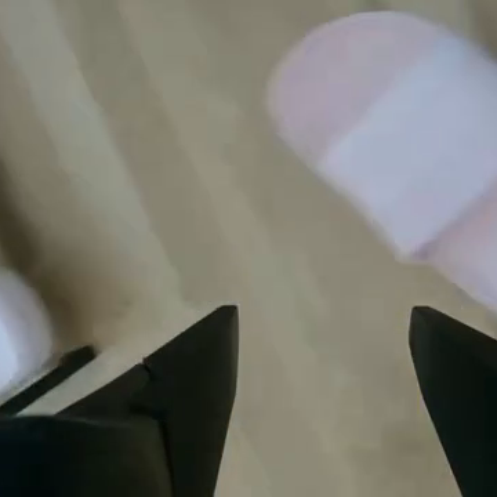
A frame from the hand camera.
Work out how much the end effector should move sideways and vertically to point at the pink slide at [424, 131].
5.5 centimetres right; 3.7 centimetres up
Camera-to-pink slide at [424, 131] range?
21.5 centimetres
